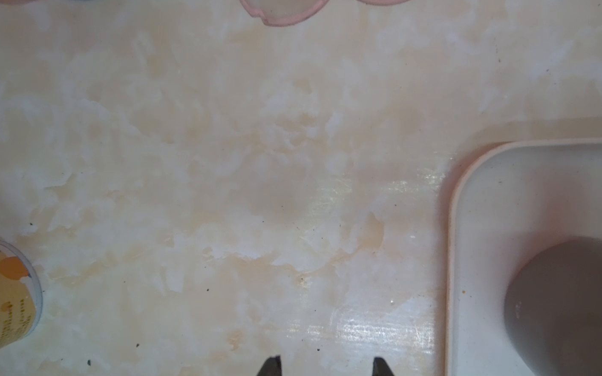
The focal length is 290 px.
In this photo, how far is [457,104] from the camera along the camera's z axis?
151 mm

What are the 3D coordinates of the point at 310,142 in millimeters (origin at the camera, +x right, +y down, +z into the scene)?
(6, -24, 171)

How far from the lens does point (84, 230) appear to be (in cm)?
21.1

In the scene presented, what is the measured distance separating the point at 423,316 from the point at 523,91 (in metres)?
0.128

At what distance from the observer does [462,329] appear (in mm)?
153

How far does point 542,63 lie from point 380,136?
88mm

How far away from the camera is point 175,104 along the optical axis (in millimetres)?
190

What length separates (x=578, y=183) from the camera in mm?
137

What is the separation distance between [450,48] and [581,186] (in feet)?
0.317

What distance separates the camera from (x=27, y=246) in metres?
0.223

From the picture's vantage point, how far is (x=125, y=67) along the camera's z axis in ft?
0.645

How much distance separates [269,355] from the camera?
18.4 cm

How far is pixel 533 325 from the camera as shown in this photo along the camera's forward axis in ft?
0.394

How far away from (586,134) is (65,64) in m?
0.312

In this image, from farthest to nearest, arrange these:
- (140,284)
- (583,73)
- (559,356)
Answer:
(140,284) > (583,73) > (559,356)

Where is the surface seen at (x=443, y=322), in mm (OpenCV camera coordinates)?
(85, 75, 158)

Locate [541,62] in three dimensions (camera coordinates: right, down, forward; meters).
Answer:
(0.124, -0.060, 0.141)

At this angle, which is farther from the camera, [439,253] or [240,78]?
[240,78]

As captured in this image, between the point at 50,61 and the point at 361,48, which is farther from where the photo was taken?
the point at 50,61

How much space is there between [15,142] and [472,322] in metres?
0.320

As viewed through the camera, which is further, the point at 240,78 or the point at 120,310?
the point at 120,310

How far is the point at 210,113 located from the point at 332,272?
119 millimetres

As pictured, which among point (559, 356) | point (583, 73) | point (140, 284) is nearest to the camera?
point (559, 356)
